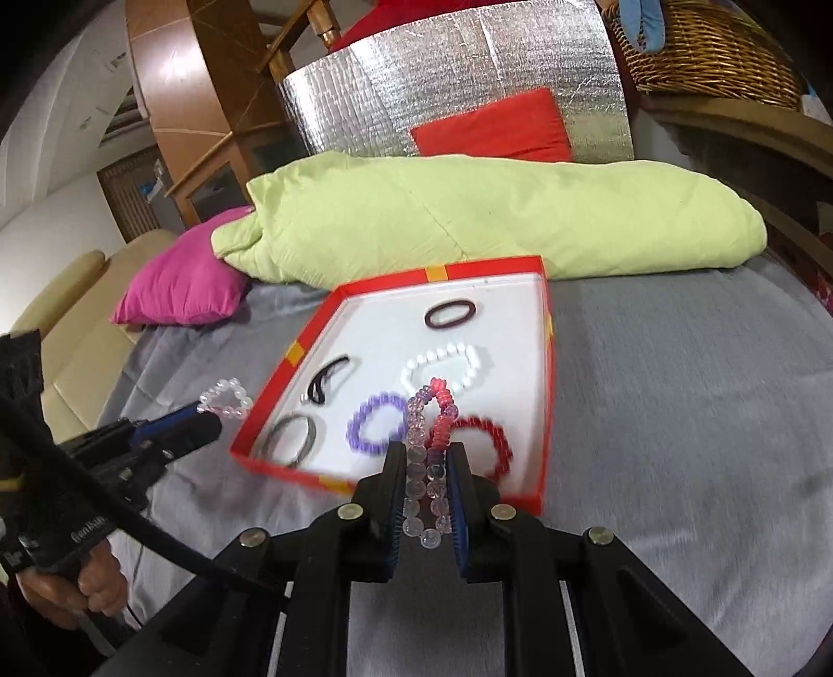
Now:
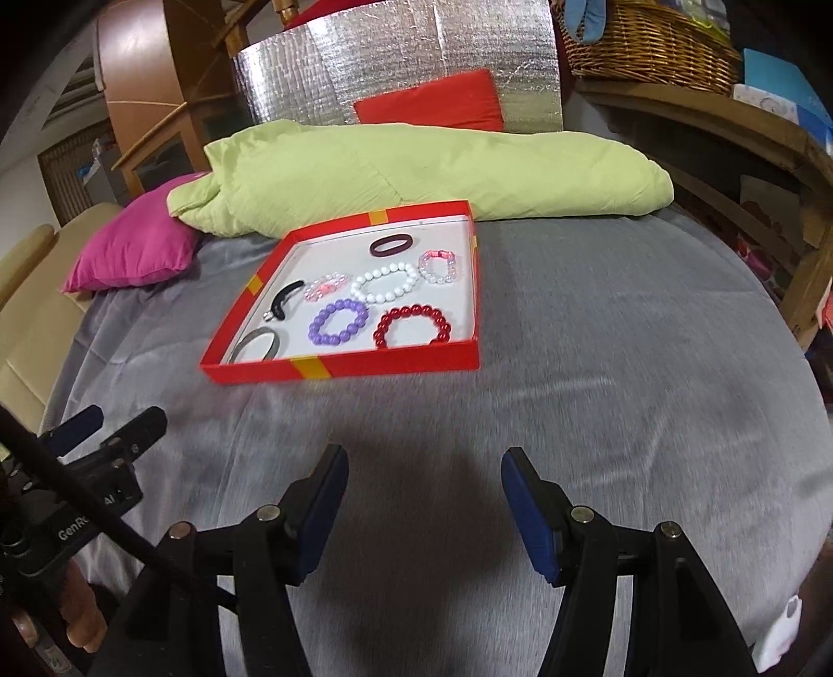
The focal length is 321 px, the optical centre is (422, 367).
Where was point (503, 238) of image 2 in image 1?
[582, 306]
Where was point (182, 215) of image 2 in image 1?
[227, 257]
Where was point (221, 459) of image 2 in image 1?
hidden
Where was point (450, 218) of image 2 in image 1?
[519, 277]
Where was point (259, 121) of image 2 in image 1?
[312, 150]
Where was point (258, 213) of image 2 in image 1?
[303, 263]
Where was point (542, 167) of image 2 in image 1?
[625, 212]
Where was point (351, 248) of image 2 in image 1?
[405, 313]
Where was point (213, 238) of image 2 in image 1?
[260, 282]
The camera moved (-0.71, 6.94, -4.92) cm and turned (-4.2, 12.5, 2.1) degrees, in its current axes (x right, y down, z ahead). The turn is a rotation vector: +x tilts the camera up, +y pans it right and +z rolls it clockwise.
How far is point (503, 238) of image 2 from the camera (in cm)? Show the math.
Match in image 1: (582, 306)
Lens distortion: too large to triangulate
Depth by eye ≈ 36.0 cm
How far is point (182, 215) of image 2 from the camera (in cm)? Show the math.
Match in image 1: (227, 257)
Lens distortion: too large to triangulate
Depth by eye ≈ 43.7 cm
